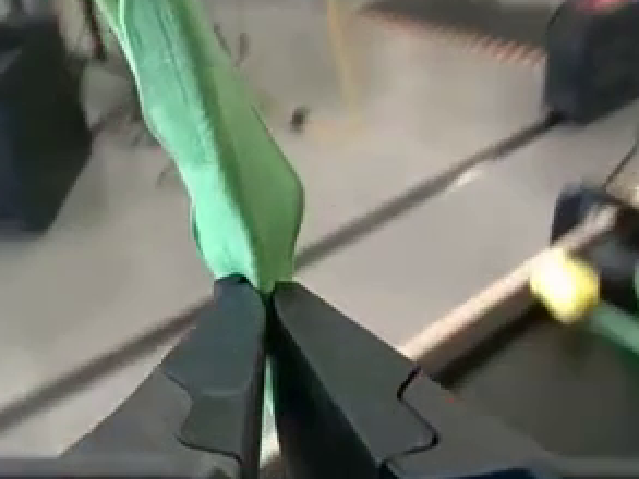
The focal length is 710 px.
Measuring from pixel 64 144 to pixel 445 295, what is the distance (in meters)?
1.404

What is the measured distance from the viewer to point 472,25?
10.747ft

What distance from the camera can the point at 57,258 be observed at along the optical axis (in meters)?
2.132

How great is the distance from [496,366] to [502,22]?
2973 mm

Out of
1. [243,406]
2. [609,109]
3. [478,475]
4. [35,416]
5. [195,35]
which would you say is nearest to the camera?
[478,475]

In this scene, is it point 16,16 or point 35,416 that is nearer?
point 35,416

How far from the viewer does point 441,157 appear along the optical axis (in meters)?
2.409

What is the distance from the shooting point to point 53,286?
2.012 metres

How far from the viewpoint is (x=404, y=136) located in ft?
8.368

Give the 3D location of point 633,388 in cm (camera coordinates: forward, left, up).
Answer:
(54.4, -21.5, -10.3)

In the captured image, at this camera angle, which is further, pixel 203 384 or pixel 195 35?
pixel 195 35

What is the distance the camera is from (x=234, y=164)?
0.103 meters

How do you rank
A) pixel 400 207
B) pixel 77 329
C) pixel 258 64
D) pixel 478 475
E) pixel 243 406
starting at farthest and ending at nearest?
1. pixel 258 64
2. pixel 400 207
3. pixel 77 329
4. pixel 243 406
5. pixel 478 475

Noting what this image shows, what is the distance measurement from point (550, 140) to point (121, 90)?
1.781 meters

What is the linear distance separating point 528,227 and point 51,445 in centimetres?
138.6

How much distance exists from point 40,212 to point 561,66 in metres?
1.756

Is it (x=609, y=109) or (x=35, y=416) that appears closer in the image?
(x=35, y=416)

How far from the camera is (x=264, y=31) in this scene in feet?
11.476

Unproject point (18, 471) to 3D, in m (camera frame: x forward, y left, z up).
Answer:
(0.034, 0.015, -0.011)

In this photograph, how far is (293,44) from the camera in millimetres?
3329

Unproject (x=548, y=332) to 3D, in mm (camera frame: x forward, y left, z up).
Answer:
(594, -174, -71)

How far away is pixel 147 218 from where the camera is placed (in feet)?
7.405

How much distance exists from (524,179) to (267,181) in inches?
89.01
